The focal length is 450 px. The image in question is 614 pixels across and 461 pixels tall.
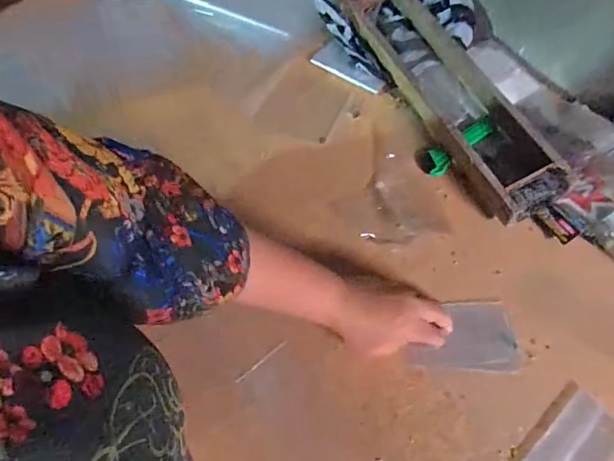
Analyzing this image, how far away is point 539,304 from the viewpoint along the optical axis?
19.65 inches

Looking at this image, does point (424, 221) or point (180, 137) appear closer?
point (424, 221)

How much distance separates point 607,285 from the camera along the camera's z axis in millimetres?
508

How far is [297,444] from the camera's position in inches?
17.02

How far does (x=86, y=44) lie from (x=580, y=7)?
65.9 cm

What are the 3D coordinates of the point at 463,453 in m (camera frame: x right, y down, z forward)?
(0.149, 0.213, 0.427)

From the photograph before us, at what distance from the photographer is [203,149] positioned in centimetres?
61.1

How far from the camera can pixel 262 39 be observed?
26.90 inches

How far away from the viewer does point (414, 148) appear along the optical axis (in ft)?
1.97

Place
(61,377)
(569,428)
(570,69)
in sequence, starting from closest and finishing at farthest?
1. (61,377)
2. (569,428)
3. (570,69)

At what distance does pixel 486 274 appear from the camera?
51.5cm

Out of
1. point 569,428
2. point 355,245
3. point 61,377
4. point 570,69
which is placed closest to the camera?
point 61,377

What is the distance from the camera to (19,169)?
216 millimetres

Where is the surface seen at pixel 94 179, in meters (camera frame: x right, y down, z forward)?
(-0.130, -0.031, 0.281)

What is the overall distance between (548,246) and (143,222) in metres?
0.45

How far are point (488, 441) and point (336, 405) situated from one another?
0.15 meters

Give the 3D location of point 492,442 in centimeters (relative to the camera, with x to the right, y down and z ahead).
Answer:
(18.0, 20.4, 43.1)

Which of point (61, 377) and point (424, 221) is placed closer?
point (61, 377)

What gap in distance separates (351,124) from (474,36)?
0.848 feet

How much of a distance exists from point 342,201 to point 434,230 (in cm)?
11.7

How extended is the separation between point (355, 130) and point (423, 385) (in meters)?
0.34

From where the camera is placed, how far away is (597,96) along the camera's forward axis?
1.950 feet
